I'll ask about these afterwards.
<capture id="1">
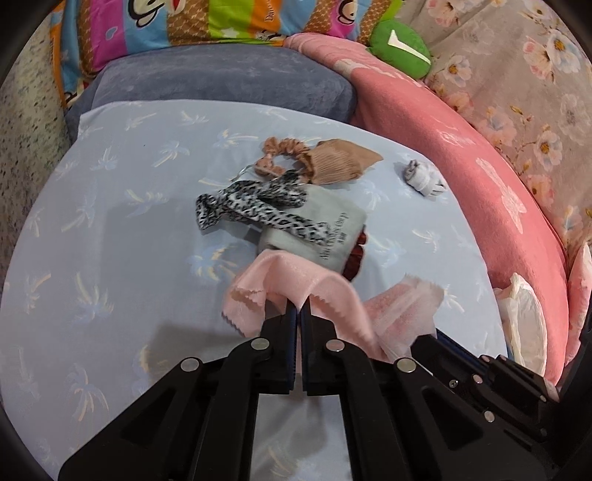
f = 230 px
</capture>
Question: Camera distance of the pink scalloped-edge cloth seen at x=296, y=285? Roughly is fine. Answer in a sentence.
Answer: The pink scalloped-edge cloth seen at x=296, y=285 lies at roughly 116 mm from the camera.

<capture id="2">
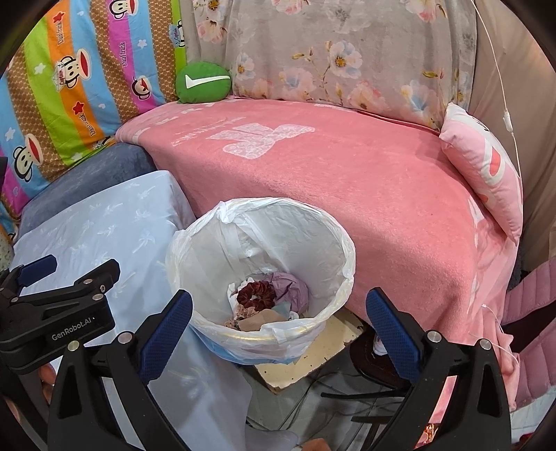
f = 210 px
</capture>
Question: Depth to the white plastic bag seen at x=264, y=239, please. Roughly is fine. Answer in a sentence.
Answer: The white plastic bag seen at x=264, y=239 appears at a camera distance of 402 mm.

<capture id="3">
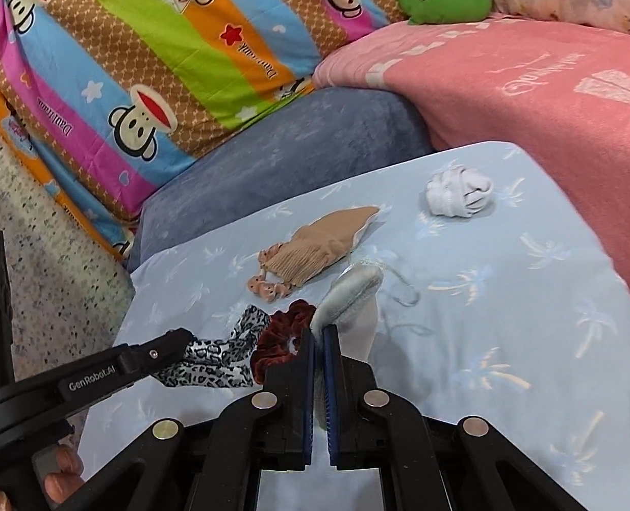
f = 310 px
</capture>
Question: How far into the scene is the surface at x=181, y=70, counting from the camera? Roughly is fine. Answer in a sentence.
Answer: The range from the camera to the surface at x=181, y=70 is 709 mm.

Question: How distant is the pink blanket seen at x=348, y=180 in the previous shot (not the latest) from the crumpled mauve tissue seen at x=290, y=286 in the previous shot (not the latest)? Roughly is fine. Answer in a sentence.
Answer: Measured point to point, the crumpled mauve tissue seen at x=290, y=286 in the previous shot (not the latest) and the pink blanket seen at x=348, y=180 in the previous shot (not the latest) are 233 mm apart.

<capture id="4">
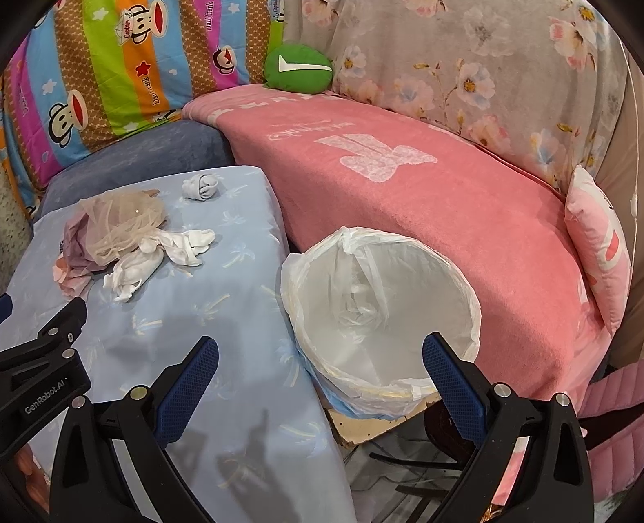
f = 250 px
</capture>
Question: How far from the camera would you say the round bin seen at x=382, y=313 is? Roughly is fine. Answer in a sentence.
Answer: The round bin seen at x=382, y=313 appears at a camera distance of 464 mm.

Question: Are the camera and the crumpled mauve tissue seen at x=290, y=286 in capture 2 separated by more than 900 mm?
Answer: nope

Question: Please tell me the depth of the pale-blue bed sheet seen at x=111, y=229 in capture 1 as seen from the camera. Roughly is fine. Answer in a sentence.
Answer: Looking through the camera, the pale-blue bed sheet seen at x=111, y=229 in capture 1 is about 154 mm away.

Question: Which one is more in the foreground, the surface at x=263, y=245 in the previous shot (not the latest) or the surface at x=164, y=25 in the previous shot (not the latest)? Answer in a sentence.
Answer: Checking the surface at x=263, y=245 in the previous shot (not the latest) against the surface at x=164, y=25 in the previous shot (not the latest), the one with less depth is the surface at x=263, y=245 in the previous shot (not the latest).

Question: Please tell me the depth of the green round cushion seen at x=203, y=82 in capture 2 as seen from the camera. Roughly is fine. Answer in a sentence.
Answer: Looking through the camera, the green round cushion seen at x=203, y=82 in capture 2 is about 982 mm away.

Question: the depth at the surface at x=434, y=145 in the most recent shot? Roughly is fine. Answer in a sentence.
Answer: From the lens, the surface at x=434, y=145 in the most recent shot is about 649 mm away.

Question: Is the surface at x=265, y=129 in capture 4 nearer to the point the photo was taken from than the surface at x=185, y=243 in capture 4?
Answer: nope

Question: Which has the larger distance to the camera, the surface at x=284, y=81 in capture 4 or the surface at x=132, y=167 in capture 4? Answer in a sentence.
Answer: Of the surface at x=284, y=81 in capture 4 and the surface at x=132, y=167 in capture 4, the more remote from the camera is the surface at x=284, y=81 in capture 4.

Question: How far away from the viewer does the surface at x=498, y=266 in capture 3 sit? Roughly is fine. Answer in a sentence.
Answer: The surface at x=498, y=266 in capture 3 lies at roughly 246 mm from the camera.

